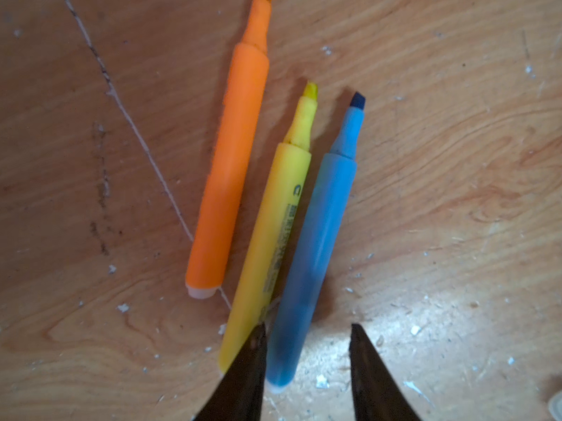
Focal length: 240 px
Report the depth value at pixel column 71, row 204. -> around 0.122 m
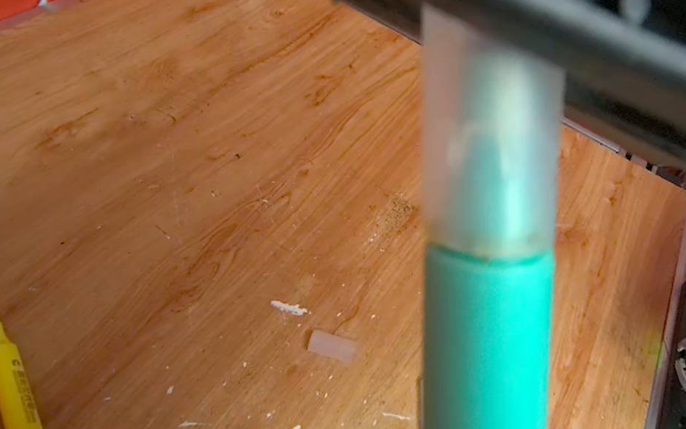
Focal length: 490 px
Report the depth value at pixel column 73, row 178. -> around 0.485 m
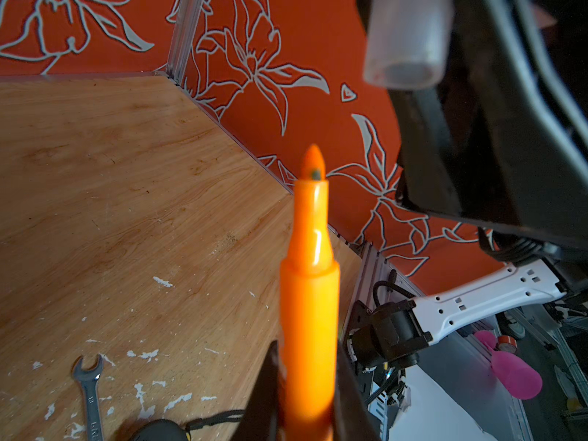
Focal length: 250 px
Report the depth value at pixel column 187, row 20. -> around 0.627 m
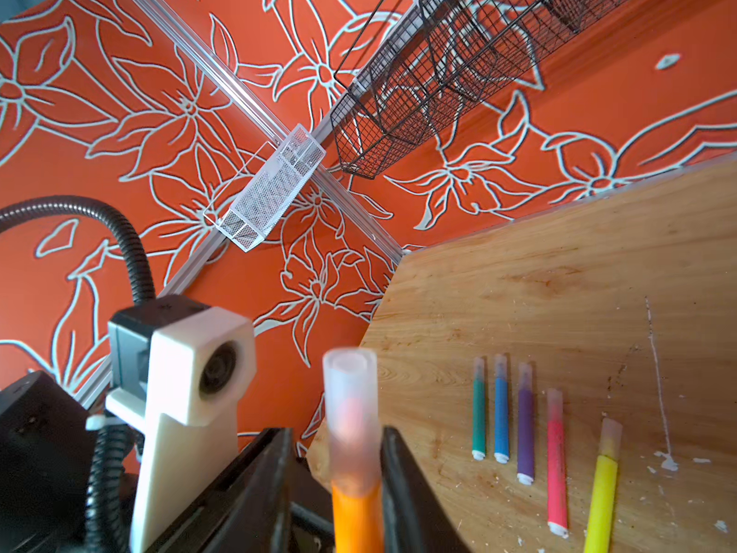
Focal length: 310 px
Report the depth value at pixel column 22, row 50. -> around 0.504 m
